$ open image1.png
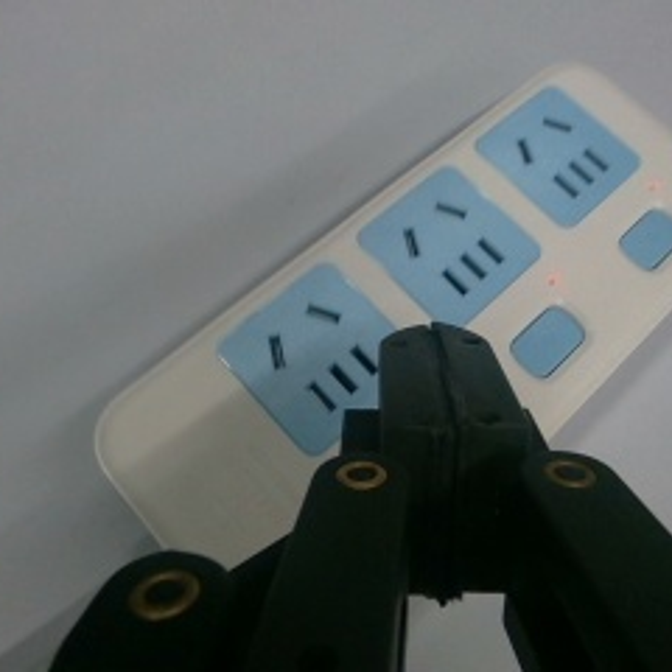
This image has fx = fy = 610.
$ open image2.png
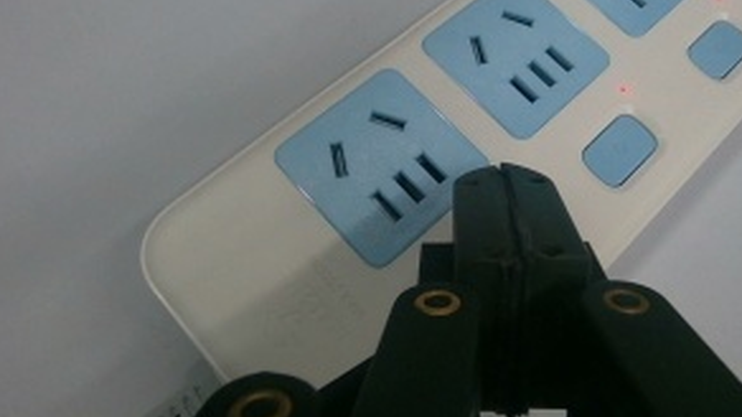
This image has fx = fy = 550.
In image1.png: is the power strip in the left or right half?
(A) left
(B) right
B
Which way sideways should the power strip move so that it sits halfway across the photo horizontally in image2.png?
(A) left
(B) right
A
